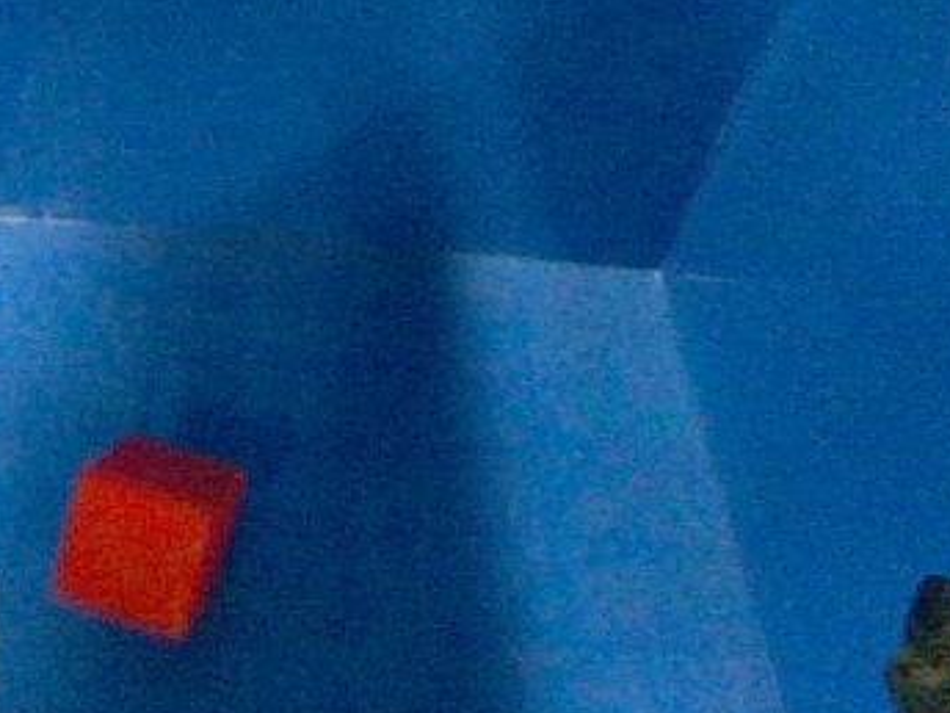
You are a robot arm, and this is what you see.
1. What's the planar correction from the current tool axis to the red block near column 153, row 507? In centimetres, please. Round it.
left by 6 centimetres, down by 10 centimetres
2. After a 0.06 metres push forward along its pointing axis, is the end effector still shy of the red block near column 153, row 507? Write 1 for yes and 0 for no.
1
